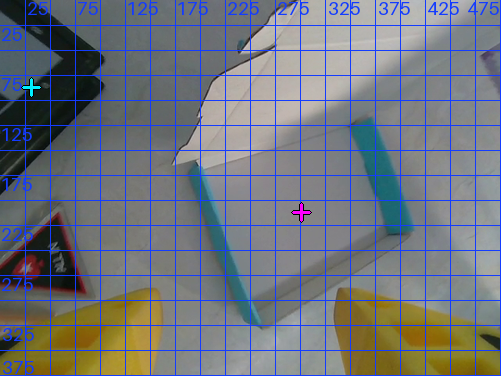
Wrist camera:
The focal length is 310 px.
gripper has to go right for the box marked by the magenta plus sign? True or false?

true

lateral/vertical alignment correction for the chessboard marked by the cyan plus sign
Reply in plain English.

That's 13.0 cm to the left and 4.7 cm up.

